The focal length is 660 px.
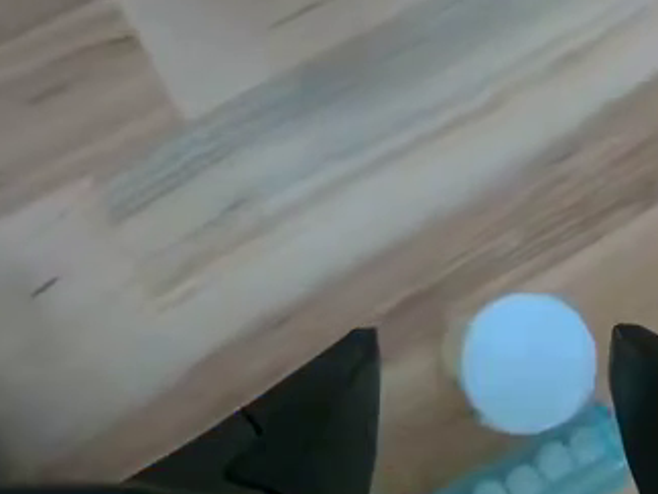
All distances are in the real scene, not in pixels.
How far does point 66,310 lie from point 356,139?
0.090 m

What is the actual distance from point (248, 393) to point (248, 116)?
7.7cm

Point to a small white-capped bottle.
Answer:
[529,360]

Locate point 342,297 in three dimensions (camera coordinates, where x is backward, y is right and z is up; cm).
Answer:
(-18.5, 0.4, -1.4)

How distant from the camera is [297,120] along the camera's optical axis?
19.1cm

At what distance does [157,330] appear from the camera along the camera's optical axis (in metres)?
0.186

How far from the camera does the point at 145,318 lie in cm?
18.7

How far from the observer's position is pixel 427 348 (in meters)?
0.182

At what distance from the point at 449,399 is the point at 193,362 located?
0.230 ft

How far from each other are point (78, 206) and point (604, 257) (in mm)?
148

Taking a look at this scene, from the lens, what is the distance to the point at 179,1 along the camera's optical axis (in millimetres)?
196

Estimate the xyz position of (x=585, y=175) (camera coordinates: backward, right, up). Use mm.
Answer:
(-186, 76, 21)

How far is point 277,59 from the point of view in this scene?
193mm

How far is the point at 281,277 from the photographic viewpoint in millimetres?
186

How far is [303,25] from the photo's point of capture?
0.194 m

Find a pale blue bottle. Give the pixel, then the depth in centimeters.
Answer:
(514,492), 16.0 centimeters
